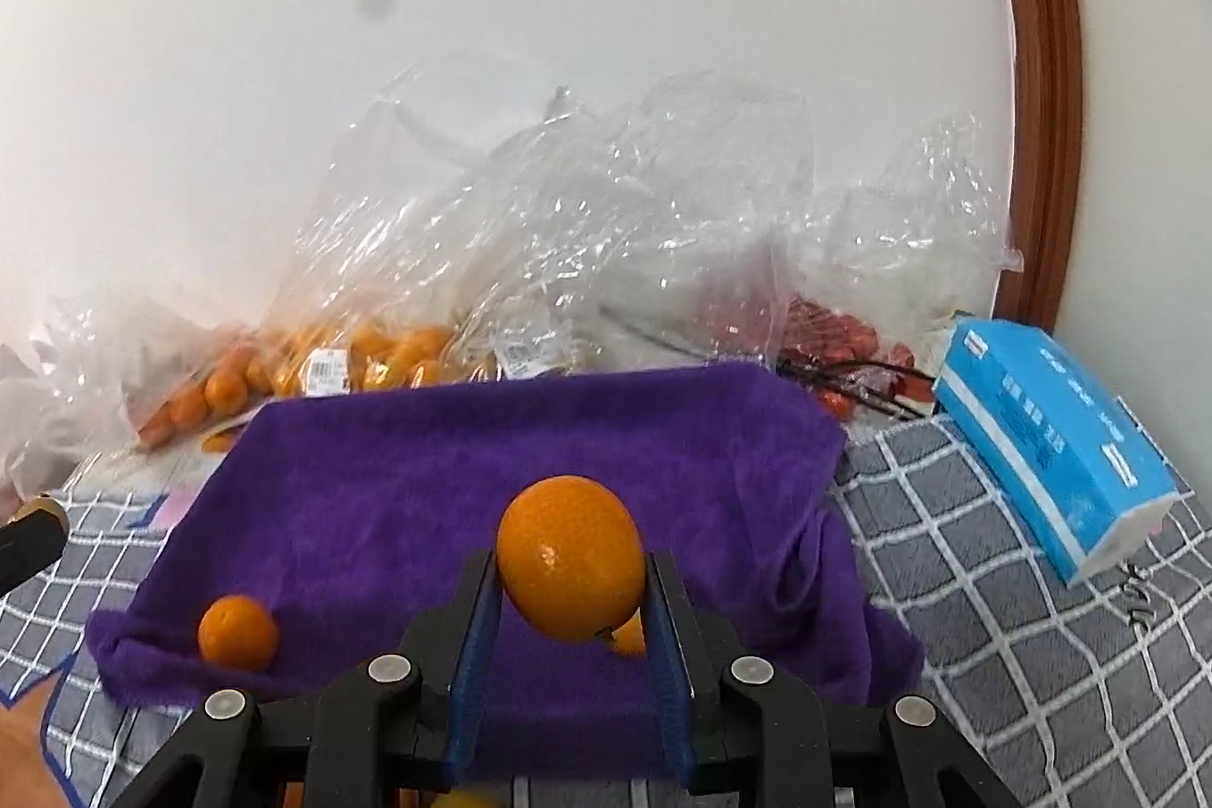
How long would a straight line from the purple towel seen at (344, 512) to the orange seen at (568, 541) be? 0.229 m
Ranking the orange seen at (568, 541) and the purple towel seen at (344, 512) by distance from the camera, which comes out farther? the purple towel
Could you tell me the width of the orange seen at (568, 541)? 0.029 m
